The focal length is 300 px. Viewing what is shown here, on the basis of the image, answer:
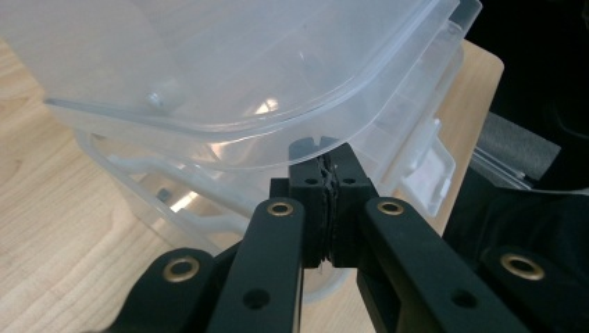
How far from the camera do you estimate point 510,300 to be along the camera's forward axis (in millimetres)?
54

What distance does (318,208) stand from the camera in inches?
3.40

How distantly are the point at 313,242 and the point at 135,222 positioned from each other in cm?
22.0

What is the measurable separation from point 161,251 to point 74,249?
2.56 inches

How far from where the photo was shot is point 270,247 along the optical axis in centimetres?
6.4

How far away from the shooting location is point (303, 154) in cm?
10.8

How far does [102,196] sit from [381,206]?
0.263 m

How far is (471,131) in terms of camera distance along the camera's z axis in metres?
0.401

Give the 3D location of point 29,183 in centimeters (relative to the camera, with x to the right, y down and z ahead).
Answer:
(-22.5, 1.5, 25.4)

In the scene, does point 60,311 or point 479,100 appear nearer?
point 60,311

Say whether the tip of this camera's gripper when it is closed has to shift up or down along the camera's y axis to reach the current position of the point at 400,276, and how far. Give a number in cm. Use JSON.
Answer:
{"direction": "down", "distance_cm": 2.0}

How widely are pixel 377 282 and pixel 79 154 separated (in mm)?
300

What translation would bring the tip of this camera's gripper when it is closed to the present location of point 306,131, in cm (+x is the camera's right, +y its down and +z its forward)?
(-0.5, -1.5, 0.1)

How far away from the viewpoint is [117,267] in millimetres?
233

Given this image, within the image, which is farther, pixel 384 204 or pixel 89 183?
pixel 89 183

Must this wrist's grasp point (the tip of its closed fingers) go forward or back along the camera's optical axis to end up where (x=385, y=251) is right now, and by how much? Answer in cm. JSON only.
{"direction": "back", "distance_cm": 4.6}

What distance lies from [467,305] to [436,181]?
22.5cm

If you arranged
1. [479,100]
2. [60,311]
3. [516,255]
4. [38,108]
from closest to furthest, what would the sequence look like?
[516,255], [60,311], [38,108], [479,100]

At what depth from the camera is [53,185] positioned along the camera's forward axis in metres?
0.257

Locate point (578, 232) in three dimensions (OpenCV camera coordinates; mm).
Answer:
(261, 61, 275)

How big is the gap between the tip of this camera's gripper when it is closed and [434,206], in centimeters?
16.5

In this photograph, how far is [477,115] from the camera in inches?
16.59

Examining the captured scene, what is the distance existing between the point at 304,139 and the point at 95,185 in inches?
9.34

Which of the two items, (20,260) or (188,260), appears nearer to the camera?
(188,260)

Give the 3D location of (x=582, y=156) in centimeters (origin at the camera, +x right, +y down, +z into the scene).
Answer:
(39.3, -1.4, 40.9)

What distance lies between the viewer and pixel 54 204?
0.248 meters

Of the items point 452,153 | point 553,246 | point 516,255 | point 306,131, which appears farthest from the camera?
point 452,153
